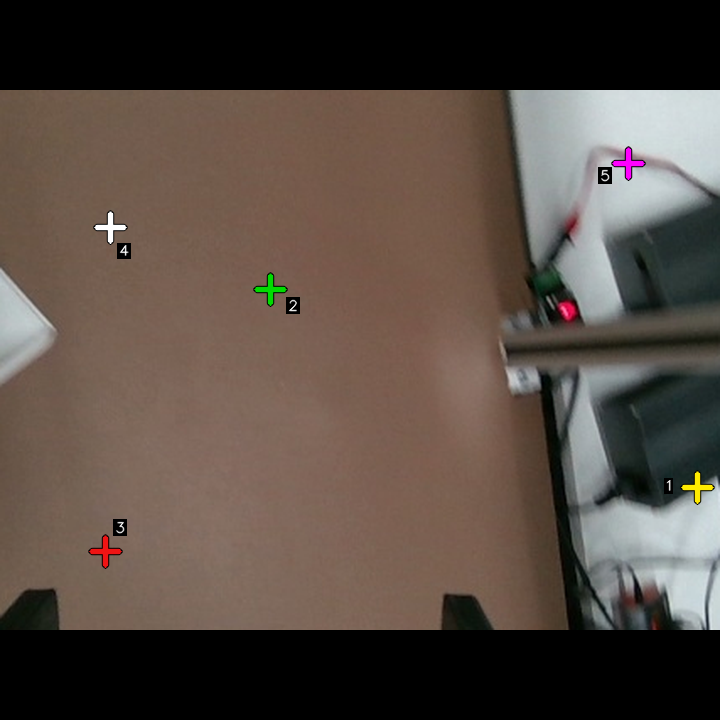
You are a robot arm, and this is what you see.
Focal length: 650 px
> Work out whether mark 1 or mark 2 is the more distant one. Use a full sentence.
Depth comparison of mark 1 and mark 2: the farther is mark 1.
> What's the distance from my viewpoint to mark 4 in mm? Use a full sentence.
The distance from the camera to mark 4 comes out to 519 mm.
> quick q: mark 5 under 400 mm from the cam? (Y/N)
N
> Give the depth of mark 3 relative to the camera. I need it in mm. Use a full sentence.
From the viewpoint of this photo, mark 3 is 513 mm away.
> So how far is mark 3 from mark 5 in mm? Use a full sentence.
Measured in 3D, the distance from mark 3 to mark 5 is 653 mm.
